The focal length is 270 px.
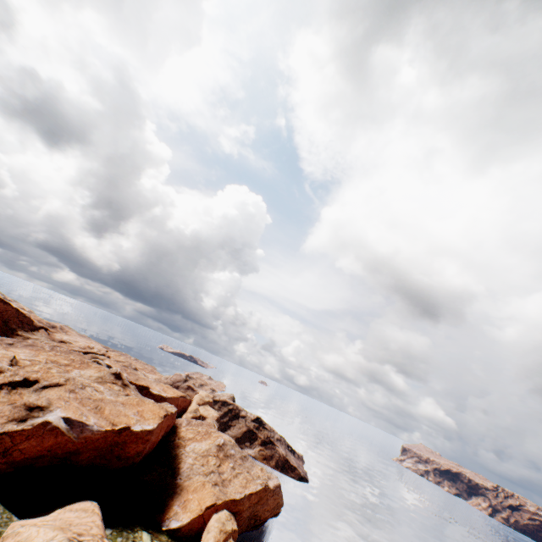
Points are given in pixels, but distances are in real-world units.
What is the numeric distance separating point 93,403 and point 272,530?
38655mm

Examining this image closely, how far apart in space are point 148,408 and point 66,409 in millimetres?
15473

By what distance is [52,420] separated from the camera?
2909 centimetres

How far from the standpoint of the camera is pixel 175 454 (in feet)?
170

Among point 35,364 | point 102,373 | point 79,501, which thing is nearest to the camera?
point 79,501

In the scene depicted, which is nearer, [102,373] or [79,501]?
[79,501]

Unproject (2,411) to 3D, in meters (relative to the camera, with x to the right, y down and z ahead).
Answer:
(-28.67, 14.99, 28.98)

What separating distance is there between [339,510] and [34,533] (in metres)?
72.0

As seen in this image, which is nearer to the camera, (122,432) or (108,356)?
(122,432)

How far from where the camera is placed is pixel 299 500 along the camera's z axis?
64938mm

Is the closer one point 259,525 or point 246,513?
point 246,513

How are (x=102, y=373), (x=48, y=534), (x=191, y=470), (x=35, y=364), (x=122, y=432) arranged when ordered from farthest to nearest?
(x=102, y=373) > (x=191, y=470) > (x=35, y=364) > (x=122, y=432) > (x=48, y=534)

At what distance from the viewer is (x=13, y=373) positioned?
120ft

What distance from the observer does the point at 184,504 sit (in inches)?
1548

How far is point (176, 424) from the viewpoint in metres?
61.9

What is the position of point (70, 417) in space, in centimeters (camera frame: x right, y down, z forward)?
(-2349, 1713, 3178)

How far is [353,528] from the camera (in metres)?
62.8

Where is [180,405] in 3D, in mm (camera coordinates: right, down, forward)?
(-24774, 36870, 74438)

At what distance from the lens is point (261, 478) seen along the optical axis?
49.9 meters

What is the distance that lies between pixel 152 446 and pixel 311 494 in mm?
48826

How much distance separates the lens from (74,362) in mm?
56781

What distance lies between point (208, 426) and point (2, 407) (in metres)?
41.5

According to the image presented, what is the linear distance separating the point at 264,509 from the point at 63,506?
3260cm
